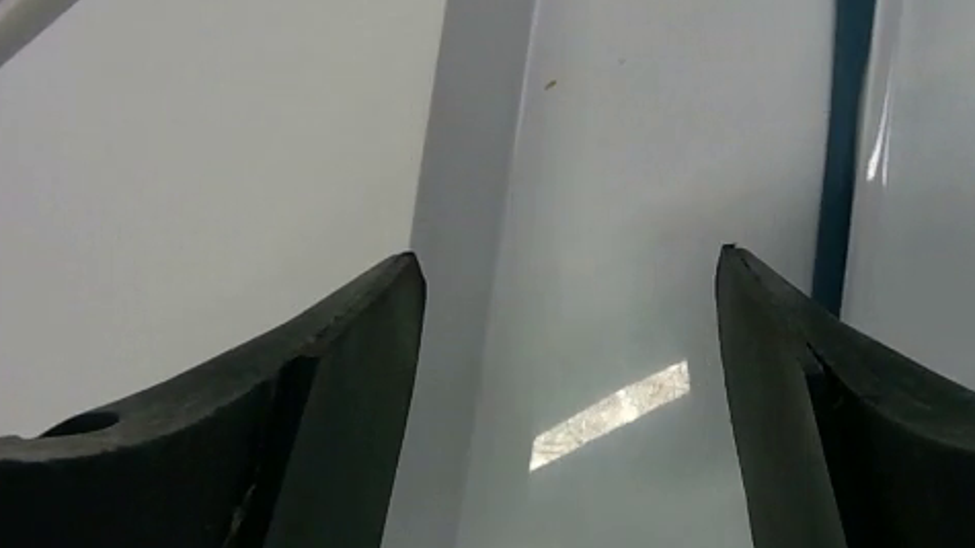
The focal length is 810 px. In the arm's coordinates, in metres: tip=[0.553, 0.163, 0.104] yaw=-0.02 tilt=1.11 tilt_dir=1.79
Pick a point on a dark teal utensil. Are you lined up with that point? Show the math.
Dark teal utensil: at (844, 60)
Where the gripper would land if lowered vertically: (689, 281)
Error right in the picture ~ 0.042 m
Error up in the picture ~ 0.052 m
Picture right, in the arm's axes = (cos(yaw), sin(yaw)) = (cos(-0.02), sin(-0.02)) = (1.000, -0.020)
Picture up, in the arm's axes = (-sin(yaw), cos(yaw)) = (0.020, 1.000)
Move = error right * picture right + error up * picture up = 0.042 * (1.000, -0.020) + 0.052 * (0.020, 1.000) = (0.043, 0.051) m
Goal = tip + move = (0.553, 0.163) + (0.043, 0.051) = (0.596, 0.214) m
Length of the move = sqrt(0.043**2 + 0.051**2) = 0.067 m
Lined up (within 0.02 m)? 0.067 >= 0.02, so no
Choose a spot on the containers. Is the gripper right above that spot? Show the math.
Containers: at (655, 79)
Where the gripper would land if lowered vertically: (689, 281)
Error right in the picture ~ -0.007 m
Error up in the picture ~ 0.053 m
Picture right, in the arm's axes = (cos(yaw), sin(yaw)) = (cos(-0.02), sin(-0.02)) = (1.000, -0.020)
Picture up, in the arm's axes = (-sin(yaw), cos(yaw)) = (0.020, 1.000)
Move = error right * picture right + error up * picture up = -0.007 * (1.000, -0.020) + 0.053 * (0.020, 1.000) = (-0.006, 0.053) m
Goal = tip + move = (0.553, 0.163) + (-0.006, 0.053) = (0.547, 0.216) m
Length of the move = sqrt((-0.006)**2 + 0.053**2) = 0.053 m
Lined up (within 0.02 m)? 0.053 >= 0.02, so no
